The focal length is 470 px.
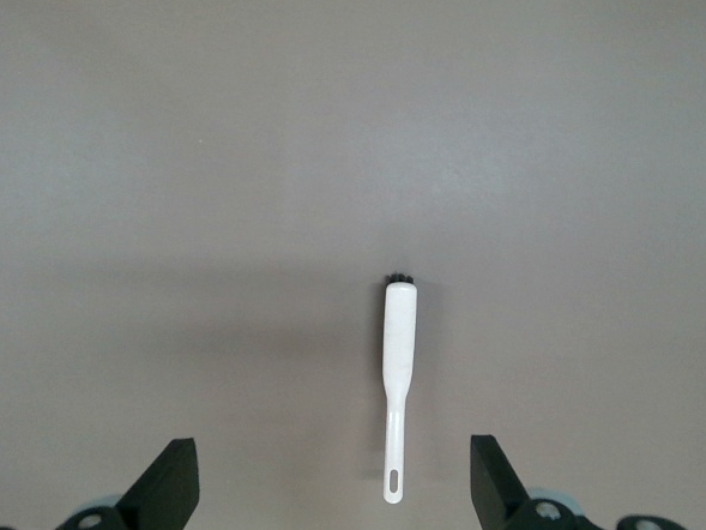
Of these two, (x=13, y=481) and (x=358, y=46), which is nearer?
(x=358, y=46)

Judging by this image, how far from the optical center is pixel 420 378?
2.082 feet

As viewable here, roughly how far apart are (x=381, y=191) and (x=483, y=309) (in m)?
0.21

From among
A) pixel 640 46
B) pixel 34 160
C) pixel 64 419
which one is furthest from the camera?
pixel 64 419

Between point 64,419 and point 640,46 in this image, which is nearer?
point 640,46

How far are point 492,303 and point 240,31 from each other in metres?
0.47

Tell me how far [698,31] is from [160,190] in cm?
70.5

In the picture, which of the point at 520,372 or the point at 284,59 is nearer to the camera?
the point at 284,59

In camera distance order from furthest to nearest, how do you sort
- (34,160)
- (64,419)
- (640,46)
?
(64,419)
(34,160)
(640,46)

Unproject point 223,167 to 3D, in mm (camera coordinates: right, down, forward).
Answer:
(-168, -127, 609)

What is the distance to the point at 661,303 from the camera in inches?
23.86

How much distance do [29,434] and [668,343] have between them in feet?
2.98

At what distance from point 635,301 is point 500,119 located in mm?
304

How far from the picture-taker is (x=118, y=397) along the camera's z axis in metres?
0.66

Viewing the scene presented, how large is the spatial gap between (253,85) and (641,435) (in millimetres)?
709

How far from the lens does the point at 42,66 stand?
0.60m

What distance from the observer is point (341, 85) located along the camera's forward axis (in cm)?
58.8

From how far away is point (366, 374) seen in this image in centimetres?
63.7

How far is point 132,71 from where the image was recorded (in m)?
0.60

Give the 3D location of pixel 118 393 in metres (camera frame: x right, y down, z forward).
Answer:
(-0.332, 0.182, 0.656)

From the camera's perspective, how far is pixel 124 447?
0.67 metres

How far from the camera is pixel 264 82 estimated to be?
0.59 meters

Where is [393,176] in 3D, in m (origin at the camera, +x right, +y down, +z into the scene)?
(0.053, -0.114, 0.600)
